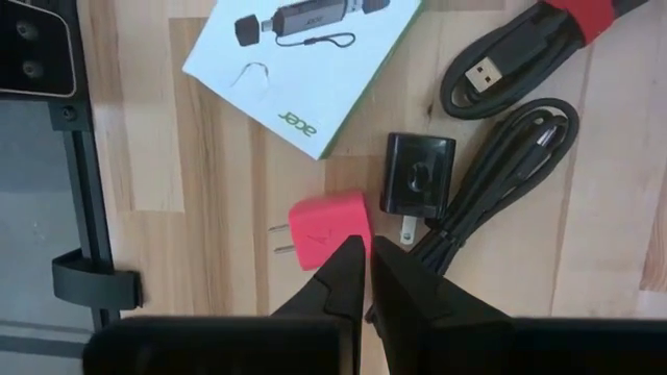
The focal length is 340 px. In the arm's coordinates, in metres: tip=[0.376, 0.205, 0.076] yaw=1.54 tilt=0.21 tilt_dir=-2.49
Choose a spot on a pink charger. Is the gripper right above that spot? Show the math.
Pink charger: pixel (325, 231)
Spot straight below the gripper: (373, 201)
Error right in the picture ≈ -0.023 m
Error up in the picture ≈ -0.013 m
Picture right, in the arm's axes = (cos(yaw), sin(yaw)) = (cos(1.54), sin(1.54)) = (0.031, 1.000)
Picture up, in the arm's axes = (-sin(yaw), cos(yaw)) = (-1.000, 0.031)
Move = error right * picture right + error up * picture up = -0.023 * (0.031, 1.000) + (-0.013) * (-1.000, 0.031) = (0.012, -0.023) m
New position = tip + move = (0.376, 0.205) + (0.012, -0.023) = (0.388, 0.182) m
Distance to move = sqrt(0.012^2 + (-0.023)^2) = 0.026 m
Lined up (within 0.02 m)? 0.026 >= 0.02, so no
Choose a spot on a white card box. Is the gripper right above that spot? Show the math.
White card box: pixel (303, 63)
Spot straight below the gripper: (373, 201)
Error right in the picture ≈ -0.036 m
Error up in the picture ≈ 0.068 m
Picture right, in the arm's axes = (cos(yaw), sin(yaw)) = (cos(1.54), sin(1.54)) = (0.031, 1.000)
Picture up, in the arm's axes = (-sin(yaw), cos(yaw)) = (-1.000, 0.031)
Move = error right * picture right + error up * picture up = -0.036 * (0.031, 1.000) + 0.068 * (-1.000, 0.031) = (-0.069, -0.034) m
New position = tip + move = (0.376, 0.205) + (-0.069, -0.034) = (0.307, 0.171) m
Distance to move = sqrt((-0.069)^2 + (-0.034)^2) = 0.077 m
Lined up (within 0.02 m)? 0.077 >= 0.02, so no
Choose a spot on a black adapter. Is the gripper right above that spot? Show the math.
Black adapter: pixel (417, 176)
Spot straight below the gripper: (373, 201)
Error right in the picture ≈ 0.020 m
Error up in the picture ≈ 0.015 m
Picture right, in the arm's axes = (cos(yaw), sin(yaw)) = (cos(1.54), sin(1.54)) = (0.031, 1.000)
Picture up, in the arm's axes = (-sin(yaw), cos(yaw)) = (-1.000, 0.031)
Move = error right * picture right + error up * picture up = 0.020 * (0.031, 1.000) + 0.015 * (-1.000, 0.031) = (-0.014, 0.020) m
New position = tip + move = (0.376, 0.205) + (-0.014, 0.020) = (0.362, 0.225) m
Distance to move = sqrt((-0.014)^2 + 0.020^2) = 0.024 m
Lined up (within 0.02 m)? 0.024 >= 0.02, so no
